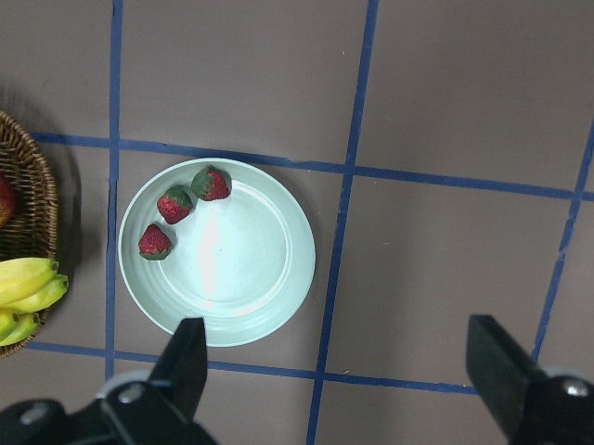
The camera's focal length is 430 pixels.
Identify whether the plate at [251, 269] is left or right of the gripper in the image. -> Left
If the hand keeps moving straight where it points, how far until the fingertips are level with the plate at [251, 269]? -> Around 0.283 m
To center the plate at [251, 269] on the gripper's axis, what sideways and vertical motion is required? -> 0.074 m to the left and 0.071 m down
